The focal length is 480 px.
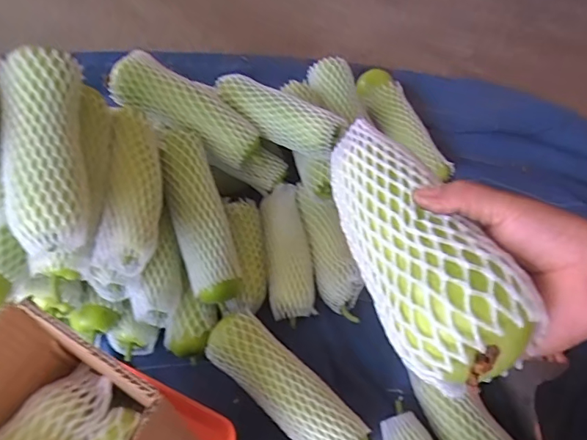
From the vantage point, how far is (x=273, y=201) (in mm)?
803

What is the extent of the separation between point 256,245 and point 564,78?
70.1 cm

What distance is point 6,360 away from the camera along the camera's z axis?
38.9 centimetres

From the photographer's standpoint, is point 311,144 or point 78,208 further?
point 311,144

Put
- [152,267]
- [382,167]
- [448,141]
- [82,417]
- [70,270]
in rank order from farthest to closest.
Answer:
[448,141] > [152,267] > [70,270] > [82,417] > [382,167]

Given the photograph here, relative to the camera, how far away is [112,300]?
641 millimetres

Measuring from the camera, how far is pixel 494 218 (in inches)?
11.34

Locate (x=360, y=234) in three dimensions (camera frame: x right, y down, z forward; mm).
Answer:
(45, 10, 321)

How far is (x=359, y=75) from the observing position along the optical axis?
933 millimetres

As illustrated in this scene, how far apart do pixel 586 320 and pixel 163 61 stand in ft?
3.253

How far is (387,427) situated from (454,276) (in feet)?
1.437

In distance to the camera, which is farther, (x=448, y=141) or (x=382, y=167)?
(x=448, y=141)

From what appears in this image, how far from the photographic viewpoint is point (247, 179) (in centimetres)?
79.7

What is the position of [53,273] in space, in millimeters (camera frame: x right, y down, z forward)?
(-280, 62, 562)

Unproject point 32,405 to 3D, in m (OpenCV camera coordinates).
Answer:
(-0.220, 0.157, 0.405)

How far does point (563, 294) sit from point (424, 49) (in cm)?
85.2

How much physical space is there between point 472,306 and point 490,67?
0.808m

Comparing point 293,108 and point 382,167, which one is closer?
point 382,167

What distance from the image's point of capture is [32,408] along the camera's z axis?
40.3cm

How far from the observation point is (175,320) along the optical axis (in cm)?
67.9

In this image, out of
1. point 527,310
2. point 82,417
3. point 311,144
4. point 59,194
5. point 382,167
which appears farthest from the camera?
point 311,144

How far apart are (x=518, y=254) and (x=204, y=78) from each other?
0.891 m

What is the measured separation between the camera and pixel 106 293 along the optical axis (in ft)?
2.071
